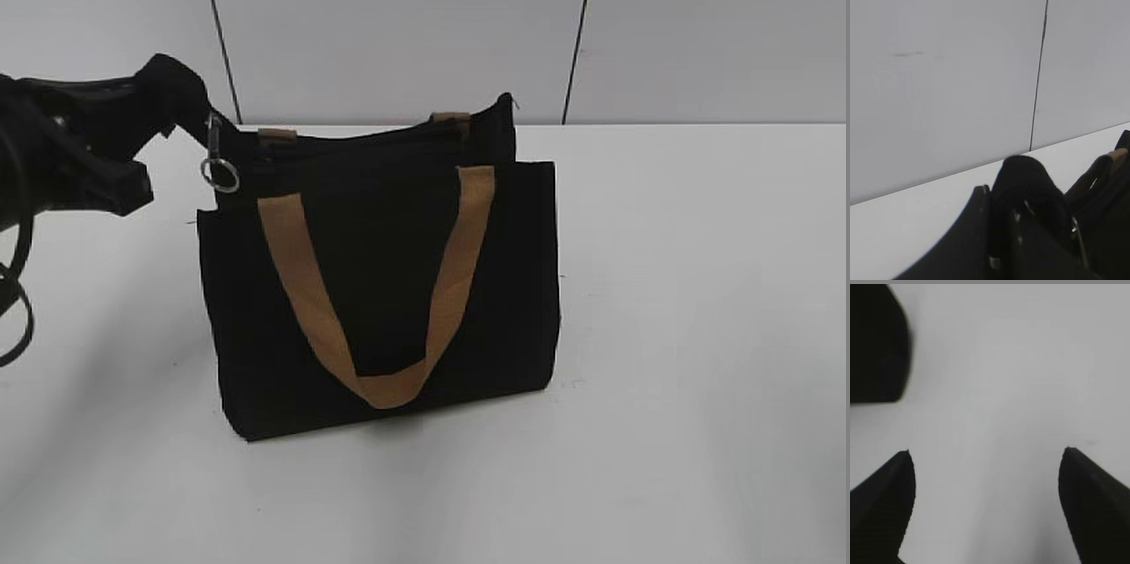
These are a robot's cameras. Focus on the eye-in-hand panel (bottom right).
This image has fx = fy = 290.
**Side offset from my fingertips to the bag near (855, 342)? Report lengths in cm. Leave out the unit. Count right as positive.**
-15.4

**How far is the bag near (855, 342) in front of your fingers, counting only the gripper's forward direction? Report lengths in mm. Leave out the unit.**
255

